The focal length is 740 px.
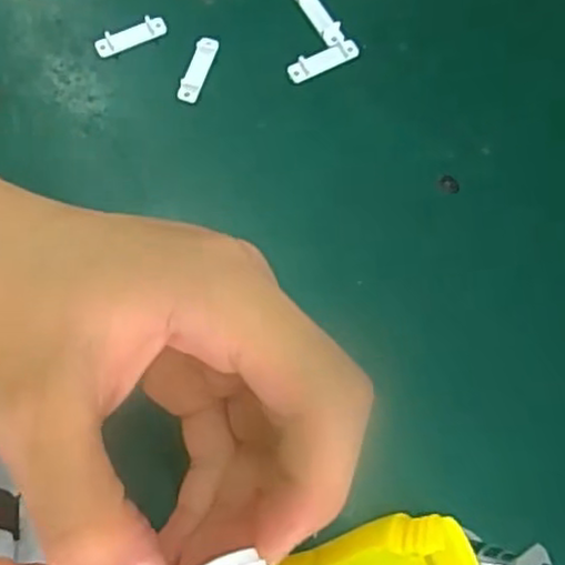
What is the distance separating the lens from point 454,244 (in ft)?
1.146

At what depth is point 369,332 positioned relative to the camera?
34.6 cm

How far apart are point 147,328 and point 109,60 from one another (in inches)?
9.49

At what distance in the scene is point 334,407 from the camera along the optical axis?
162mm

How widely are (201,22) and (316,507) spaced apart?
28.1cm

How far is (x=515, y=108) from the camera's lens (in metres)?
0.373

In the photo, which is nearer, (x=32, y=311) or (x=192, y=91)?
(x=32, y=311)

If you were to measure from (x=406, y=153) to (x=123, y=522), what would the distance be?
0.247 m

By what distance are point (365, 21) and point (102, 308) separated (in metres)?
0.271

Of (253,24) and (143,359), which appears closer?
(143,359)

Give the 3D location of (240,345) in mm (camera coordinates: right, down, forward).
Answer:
(-9, 14, 161)

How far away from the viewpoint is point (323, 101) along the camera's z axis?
36.8cm

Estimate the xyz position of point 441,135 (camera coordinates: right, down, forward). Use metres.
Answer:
(0.075, -0.070, 0.362)

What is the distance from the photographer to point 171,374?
0.205m

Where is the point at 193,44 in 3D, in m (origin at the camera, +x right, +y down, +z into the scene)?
(-0.045, -0.120, 0.365)

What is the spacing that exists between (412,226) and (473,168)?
0.042 m

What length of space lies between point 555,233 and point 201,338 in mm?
240

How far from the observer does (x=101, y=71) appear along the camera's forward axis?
1.191ft

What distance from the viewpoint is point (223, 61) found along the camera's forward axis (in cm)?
36.8

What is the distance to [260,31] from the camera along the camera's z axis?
0.374 m
